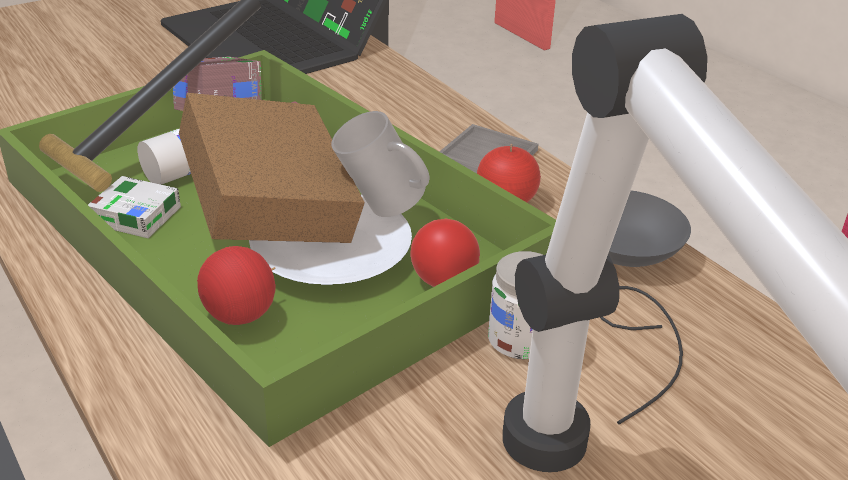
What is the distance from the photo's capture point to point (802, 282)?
457 millimetres

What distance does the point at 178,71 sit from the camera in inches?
48.87

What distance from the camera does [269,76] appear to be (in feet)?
4.646

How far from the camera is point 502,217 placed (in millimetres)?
1123

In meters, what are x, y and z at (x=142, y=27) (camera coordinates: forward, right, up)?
(1.667, -0.490, 0.370)

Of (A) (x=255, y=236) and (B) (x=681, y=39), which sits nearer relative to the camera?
(B) (x=681, y=39)

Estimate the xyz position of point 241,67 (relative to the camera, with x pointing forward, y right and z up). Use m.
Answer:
(1.304, -0.248, 0.235)

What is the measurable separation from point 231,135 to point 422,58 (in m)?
2.642

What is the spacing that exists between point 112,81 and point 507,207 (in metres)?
0.727

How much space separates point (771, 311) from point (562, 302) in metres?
0.416

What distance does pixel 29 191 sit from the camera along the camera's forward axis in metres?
1.188

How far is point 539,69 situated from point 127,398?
9.549 ft

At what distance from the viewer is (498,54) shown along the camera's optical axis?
373.5cm

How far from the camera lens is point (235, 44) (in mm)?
1590

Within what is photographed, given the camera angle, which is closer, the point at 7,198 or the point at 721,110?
the point at 721,110

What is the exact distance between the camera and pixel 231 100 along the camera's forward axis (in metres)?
1.183

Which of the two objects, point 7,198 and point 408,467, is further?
point 7,198
